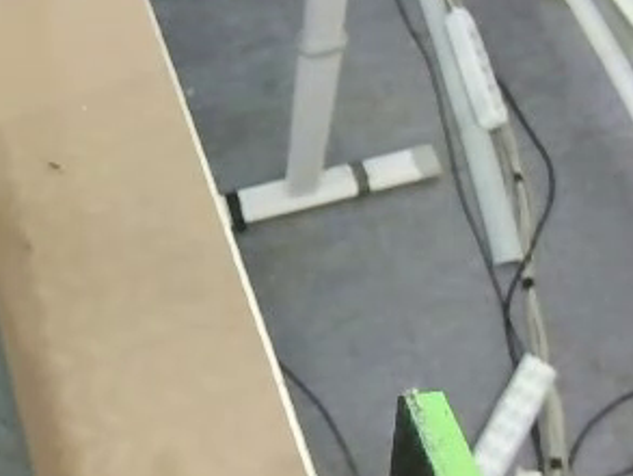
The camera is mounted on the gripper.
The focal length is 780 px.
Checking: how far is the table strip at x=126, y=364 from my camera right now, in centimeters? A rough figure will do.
Around 35 centimeters.

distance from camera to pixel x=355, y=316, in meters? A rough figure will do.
Approximately 1.30 meters.

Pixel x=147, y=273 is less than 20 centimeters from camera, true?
No.

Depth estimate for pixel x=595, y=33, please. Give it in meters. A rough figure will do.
Roughly 1.58 meters from the viewpoint.

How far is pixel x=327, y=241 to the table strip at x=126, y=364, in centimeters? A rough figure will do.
~102 centimeters

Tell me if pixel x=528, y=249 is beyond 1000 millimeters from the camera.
Yes.

